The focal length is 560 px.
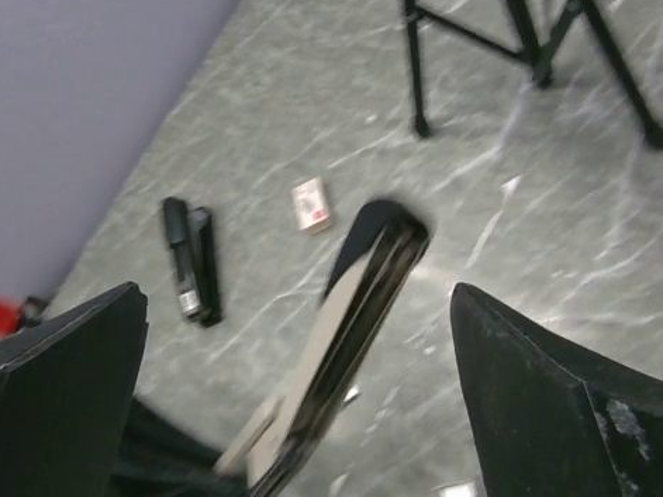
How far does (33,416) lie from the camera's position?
0.088 meters

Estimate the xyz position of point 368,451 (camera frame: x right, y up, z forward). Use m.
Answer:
(0.031, -0.172, 0.479)

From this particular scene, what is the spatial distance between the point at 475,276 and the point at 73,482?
16.42 inches

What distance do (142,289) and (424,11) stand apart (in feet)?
1.538

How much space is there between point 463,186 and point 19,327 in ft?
1.245

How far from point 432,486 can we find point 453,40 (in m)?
0.430

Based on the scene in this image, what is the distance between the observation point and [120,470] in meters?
0.317

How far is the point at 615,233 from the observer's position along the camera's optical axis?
43.7 cm

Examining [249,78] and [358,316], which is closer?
[358,316]

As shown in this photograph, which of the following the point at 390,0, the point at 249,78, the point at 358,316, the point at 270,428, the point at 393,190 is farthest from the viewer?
the point at 249,78

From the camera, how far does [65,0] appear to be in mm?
662

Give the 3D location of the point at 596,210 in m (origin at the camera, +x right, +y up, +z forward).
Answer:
(0.214, 0.031, 0.450)

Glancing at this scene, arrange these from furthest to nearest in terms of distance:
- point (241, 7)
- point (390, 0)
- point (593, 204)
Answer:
1. point (241, 7)
2. point (390, 0)
3. point (593, 204)

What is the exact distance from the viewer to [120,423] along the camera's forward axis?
0.414 ft

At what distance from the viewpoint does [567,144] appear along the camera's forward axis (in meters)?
0.479

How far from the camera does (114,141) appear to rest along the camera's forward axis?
0.784 metres

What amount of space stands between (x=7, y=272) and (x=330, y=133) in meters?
0.493

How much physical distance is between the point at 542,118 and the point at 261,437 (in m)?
0.371

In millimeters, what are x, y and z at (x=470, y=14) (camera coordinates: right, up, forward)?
(147, 247, 576)

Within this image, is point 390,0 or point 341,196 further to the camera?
point 390,0

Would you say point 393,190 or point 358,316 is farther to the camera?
point 393,190

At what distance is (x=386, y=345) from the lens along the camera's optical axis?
1.647 feet

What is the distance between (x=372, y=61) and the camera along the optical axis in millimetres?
622
